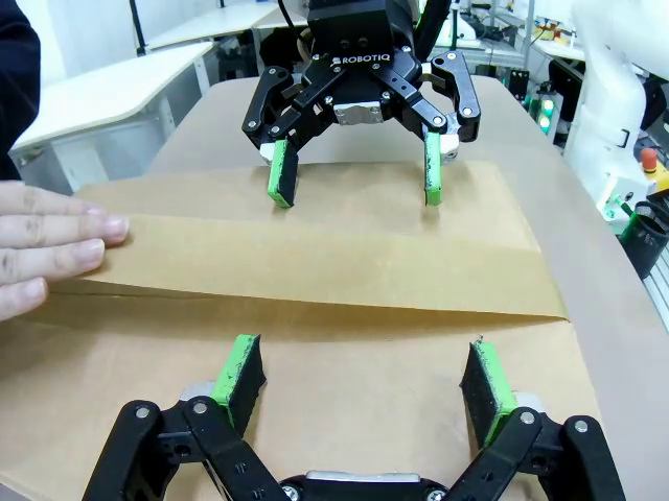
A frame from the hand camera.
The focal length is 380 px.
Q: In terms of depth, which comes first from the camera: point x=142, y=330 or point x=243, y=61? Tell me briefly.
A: Should be point x=142, y=330.
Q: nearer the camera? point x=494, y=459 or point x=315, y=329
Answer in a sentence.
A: It's point x=494, y=459.
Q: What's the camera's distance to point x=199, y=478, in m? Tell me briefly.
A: About 0.117 meters.
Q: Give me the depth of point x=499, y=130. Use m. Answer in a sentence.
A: The depth is 0.509 meters.
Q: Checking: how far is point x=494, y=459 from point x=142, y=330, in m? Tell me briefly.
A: Roughly 0.166 meters.
